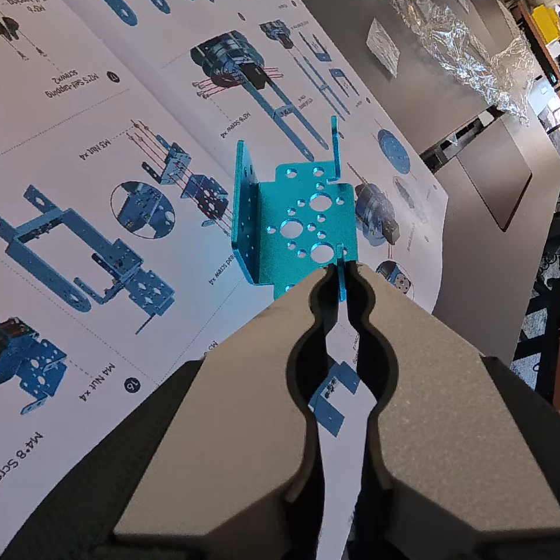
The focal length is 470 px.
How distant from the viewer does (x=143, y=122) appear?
21.2 cm

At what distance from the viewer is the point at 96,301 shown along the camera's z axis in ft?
0.549

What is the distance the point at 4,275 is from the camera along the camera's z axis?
155 millimetres

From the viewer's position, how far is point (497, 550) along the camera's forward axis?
0.056 m

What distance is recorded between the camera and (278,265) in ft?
0.514

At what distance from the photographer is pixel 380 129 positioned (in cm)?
36.6

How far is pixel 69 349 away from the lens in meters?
0.156

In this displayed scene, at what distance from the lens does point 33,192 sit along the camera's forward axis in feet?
0.563
